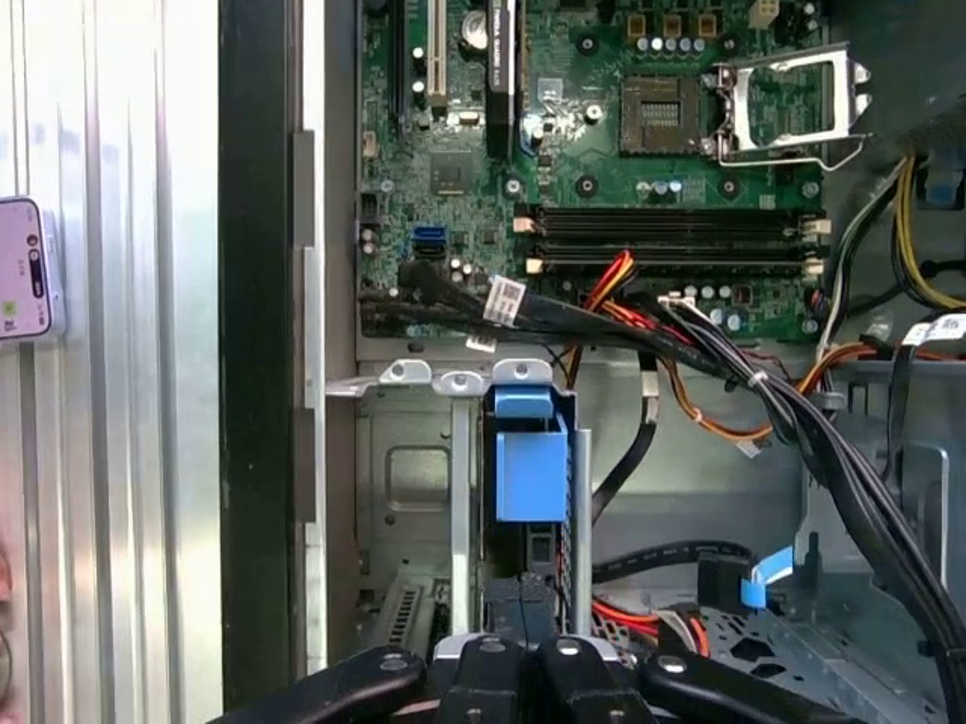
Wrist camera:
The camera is 0.33 metres above the table.
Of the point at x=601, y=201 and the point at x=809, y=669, the point at x=809, y=669 is higher.
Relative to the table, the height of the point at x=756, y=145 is 0.02 metres.
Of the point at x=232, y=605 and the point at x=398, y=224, the point at x=232, y=605 is higher.
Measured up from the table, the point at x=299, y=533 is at 0.17 metres.
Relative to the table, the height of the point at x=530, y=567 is 0.15 metres.
